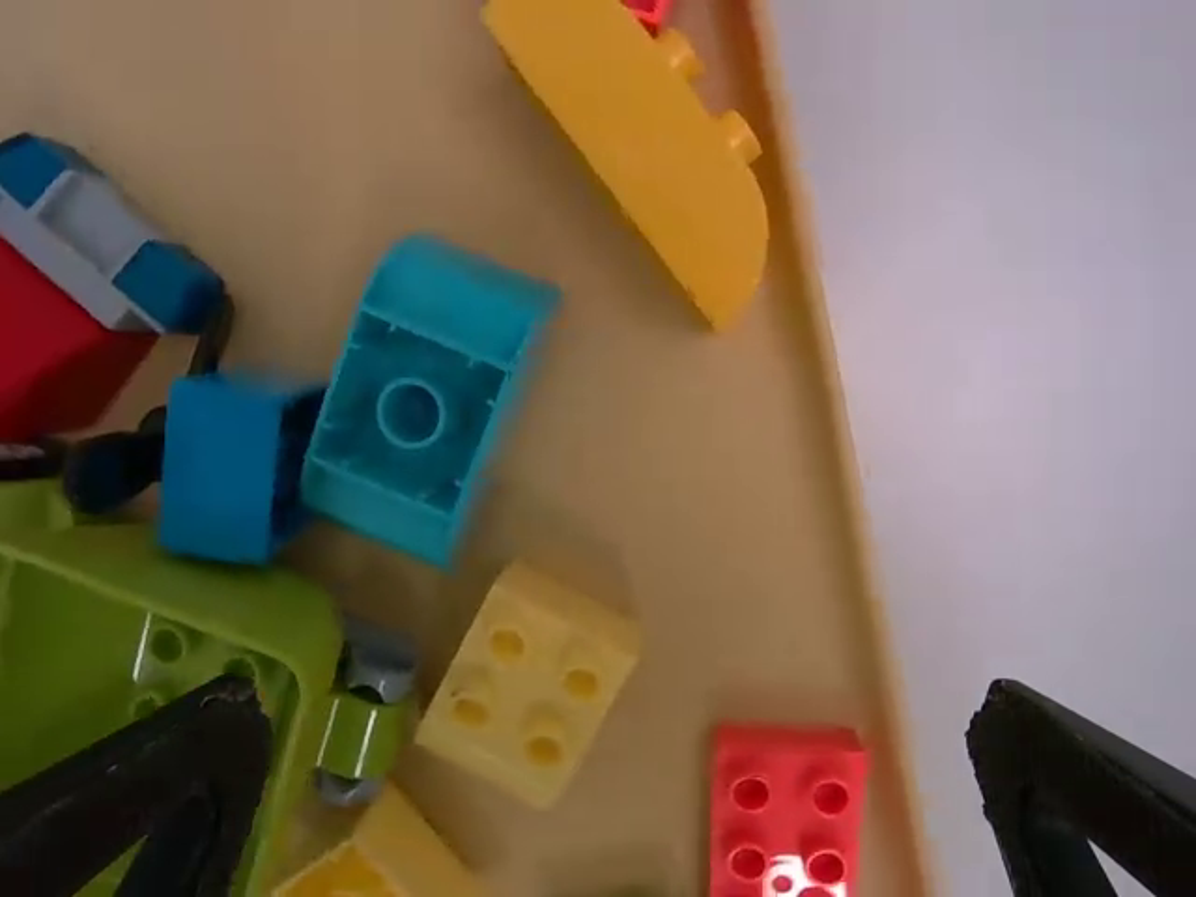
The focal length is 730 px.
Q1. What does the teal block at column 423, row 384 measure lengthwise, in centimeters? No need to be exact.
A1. 6 cm or so.

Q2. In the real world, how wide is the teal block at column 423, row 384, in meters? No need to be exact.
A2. 0.03 m

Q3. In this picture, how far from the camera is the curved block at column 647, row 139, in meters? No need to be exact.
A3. Somewhere near 0.12 m.

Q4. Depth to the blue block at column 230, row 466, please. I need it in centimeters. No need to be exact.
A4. 13 cm.

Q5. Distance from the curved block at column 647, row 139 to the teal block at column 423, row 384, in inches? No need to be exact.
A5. roughly 2 in

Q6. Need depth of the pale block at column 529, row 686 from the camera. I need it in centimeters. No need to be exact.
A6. I'd estimate 15 cm.

